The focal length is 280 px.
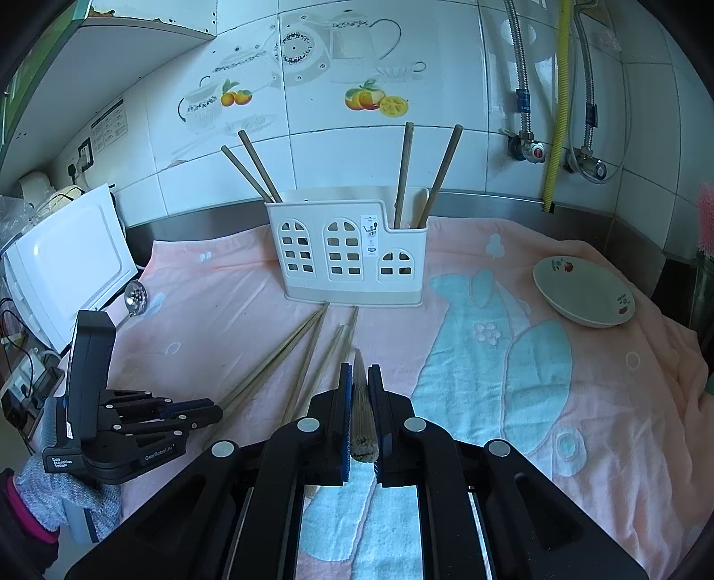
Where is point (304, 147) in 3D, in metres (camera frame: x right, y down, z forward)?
(-0.087, -0.261, 0.403)

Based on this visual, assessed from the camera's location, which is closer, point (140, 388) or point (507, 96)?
point (140, 388)

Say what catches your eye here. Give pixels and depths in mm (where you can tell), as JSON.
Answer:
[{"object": "small white dish", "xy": [585, 290], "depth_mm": 327}, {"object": "white appliance", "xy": [67, 263]}]

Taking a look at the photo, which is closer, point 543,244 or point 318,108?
point 318,108

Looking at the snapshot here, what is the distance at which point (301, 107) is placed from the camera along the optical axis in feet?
1.180

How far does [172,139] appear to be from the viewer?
391 millimetres

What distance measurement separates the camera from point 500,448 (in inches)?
2.40

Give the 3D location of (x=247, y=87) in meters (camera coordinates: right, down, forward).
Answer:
(-0.187, -0.372, 0.335)

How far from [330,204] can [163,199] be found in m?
0.467

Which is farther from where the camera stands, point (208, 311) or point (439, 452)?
point (208, 311)

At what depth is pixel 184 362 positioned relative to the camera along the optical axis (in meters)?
0.291

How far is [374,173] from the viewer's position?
0.420m

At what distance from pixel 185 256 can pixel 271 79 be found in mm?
393

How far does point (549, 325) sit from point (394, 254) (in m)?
0.228

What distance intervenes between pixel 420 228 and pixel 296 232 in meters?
0.145

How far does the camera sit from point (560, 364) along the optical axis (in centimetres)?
24.2

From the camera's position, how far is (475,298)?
0.359 meters

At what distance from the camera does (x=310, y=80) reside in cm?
32.9
